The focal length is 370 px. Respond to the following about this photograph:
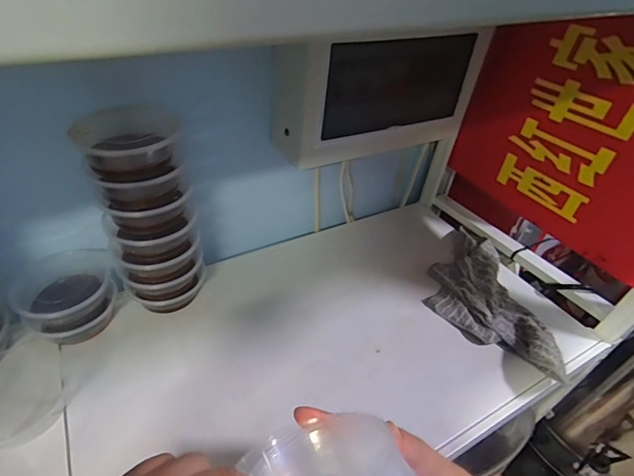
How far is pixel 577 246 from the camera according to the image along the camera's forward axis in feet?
1.951

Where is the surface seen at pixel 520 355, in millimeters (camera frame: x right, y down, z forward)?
(279, 163, 546)

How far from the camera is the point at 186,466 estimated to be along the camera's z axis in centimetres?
22.2

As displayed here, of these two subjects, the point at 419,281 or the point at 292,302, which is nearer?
the point at 292,302

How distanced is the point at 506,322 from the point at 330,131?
15.17 inches

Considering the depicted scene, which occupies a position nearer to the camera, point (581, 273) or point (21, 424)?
point (21, 424)

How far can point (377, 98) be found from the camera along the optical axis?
1.760ft

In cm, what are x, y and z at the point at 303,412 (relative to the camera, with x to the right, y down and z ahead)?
(-1.3, 14.7, 31.6)

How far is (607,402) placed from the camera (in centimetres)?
85.6

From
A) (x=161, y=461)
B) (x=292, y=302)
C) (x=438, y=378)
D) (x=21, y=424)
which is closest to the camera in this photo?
(x=161, y=461)

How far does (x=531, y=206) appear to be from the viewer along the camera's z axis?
0.635 meters

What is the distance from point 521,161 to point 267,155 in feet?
1.339

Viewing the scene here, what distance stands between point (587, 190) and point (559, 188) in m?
0.037

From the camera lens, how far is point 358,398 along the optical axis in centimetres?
47.9

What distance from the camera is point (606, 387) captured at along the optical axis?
0.841m

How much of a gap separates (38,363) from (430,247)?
65.1 centimetres

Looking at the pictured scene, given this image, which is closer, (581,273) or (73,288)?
(73,288)

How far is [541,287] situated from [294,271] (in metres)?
0.414

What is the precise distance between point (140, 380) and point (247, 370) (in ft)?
0.430

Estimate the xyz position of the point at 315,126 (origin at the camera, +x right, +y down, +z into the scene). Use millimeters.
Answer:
(-4, -146, 491)

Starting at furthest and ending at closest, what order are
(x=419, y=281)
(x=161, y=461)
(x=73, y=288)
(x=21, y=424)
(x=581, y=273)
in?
(x=581, y=273)
(x=419, y=281)
(x=73, y=288)
(x=21, y=424)
(x=161, y=461)

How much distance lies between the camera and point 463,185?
2.633ft

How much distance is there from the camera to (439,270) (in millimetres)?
643
